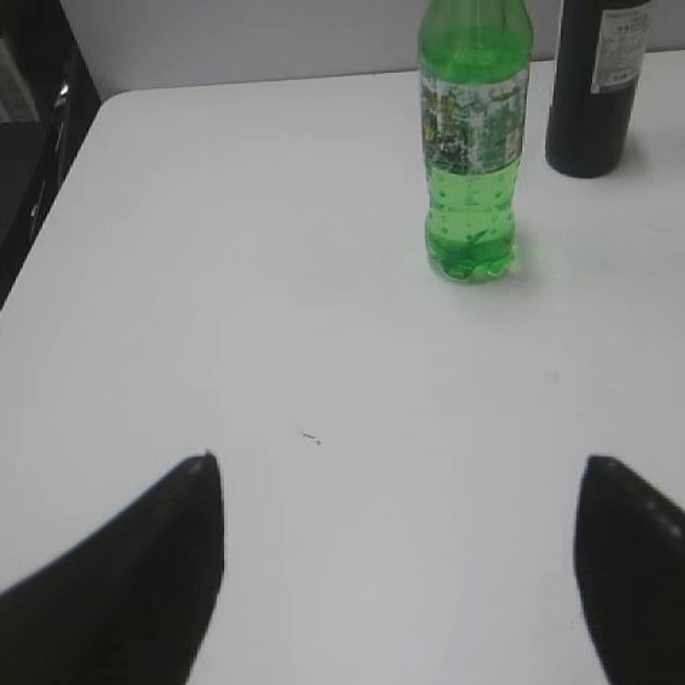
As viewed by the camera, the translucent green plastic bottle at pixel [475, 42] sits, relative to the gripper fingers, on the right.
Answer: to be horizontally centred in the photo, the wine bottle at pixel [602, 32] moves left.
